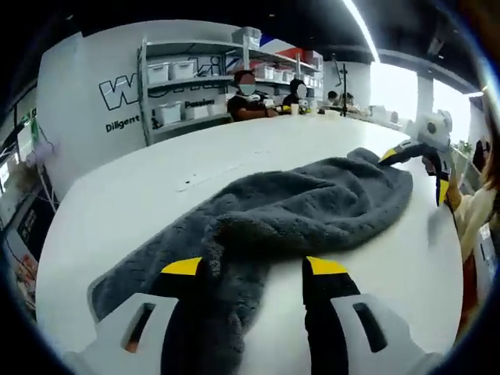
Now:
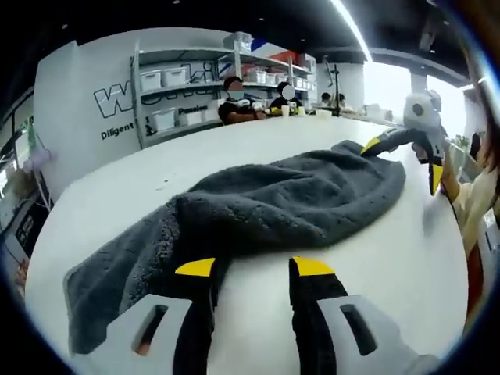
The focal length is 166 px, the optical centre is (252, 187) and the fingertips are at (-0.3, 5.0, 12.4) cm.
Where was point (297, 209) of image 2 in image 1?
[325, 218]
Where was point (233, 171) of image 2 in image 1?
[260, 177]
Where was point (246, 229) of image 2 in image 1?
[284, 241]
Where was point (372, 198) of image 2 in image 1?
[386, 208]
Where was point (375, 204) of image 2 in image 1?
[388, 213]
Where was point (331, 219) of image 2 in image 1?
[354, 227]
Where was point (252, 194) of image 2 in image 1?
[283, 204]
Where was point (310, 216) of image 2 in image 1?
[337, 225]
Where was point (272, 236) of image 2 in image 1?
[306, 245]
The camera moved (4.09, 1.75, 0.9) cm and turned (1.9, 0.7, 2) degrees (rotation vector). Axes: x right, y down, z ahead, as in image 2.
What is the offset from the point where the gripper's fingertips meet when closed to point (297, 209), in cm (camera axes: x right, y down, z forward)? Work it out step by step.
Same point in image 1: (325, 218)
Lens distortion: too large to triangulate
Depth by eye: about 19.8 cm
Right of the camera: about 5.5 cm
Down from the camera: about 2.8 cm
Offset = (right, down, depth) - fingertips = (5.5, 2.8, 19.8) - (-0.3, 5.0, 12.4) = (5.8, -2.2, 7.4) cm
If I closed now, would that point be between the fingertips? no
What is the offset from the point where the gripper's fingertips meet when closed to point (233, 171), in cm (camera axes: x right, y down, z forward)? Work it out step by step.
Same point in image 1: (260, 177)
Lens distortion: small
Without the rotation = (260, 177) rotated by (-1.9, -0.7, -2) degrees = (258, 182)
Parallax in x = 258 - 233 = 25 px
Pixels from centre = 258 - 252 = 6 px
Depth = (focal length * move right - pixels from centre * move ahead) / parallax = (166 * 4.09 - 6 * 0.9) / 25 = (678.94 - 5.4) / 25 = 673.54 / 25 = 26.9 cm
Right of the camera = (x - centre x) * depth / focal length = (233 - 252) * 26.9 / 166 = -3.1 cm
Down from the camera = (y - centre y) * depth / focal length = (171 - 187) * 26.9 / 166 = -2.6 cm
Offset = (right, down, depth) - fingertips = (-3.1, -2.6, 26.9) - (-0.3, 5.0, 12.4) = (-2.8, -7.6, 14.5) cm
If I closed now, would that point be between the fingertips? no
